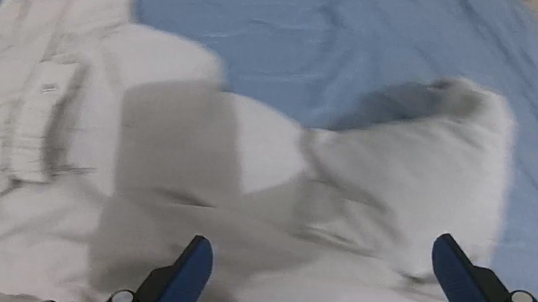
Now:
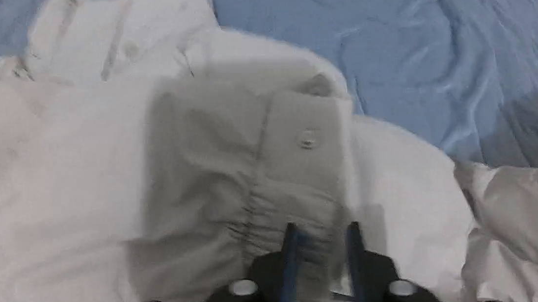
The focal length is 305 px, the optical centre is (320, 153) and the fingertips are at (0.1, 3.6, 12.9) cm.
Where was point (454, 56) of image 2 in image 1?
[325, 53]
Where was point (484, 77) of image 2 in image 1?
[350, 70]
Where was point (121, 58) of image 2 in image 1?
[61, 43]
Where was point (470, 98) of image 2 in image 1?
[329, 84]
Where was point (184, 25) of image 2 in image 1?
[108, 21]
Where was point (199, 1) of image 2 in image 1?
[122, 3]
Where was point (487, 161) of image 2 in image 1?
[332, 128]
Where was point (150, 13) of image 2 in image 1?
[85, 10]
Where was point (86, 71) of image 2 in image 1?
[33, 53]
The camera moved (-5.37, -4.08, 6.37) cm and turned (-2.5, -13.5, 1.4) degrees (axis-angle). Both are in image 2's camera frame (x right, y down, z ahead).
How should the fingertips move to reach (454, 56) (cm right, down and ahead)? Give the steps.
Same point in image 1: (325, 53)
Lens distortion: too large to triangulate
Estimated depth: about 28.9 cm
Right of the camera: about 14.2 cm
Down from the camera: about -10.2 cm
From the fingertips = (right, down, depth) - fingertips = (14.2, -10.2, 28.9) - (0.1, 3.6, 12.9) = (14.1, -13.8, 16.0) cm
Between the fingers? no
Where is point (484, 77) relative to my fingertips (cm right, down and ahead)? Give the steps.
Same point in image 1: (350, 70)
Lens distortion: too large to triangulate
Estimated depth: about 28.2 cm
Right of the camera: about 17.4 cm
Down from the camera: about -8.0 cm
From the fingertips = (right, down, depth) - fingertips = (17.4, -8.0, 28.2) - (0.1, 3.6, 12.9) = (17.3, -11.6, 15.3) cm
Between the fingers? no
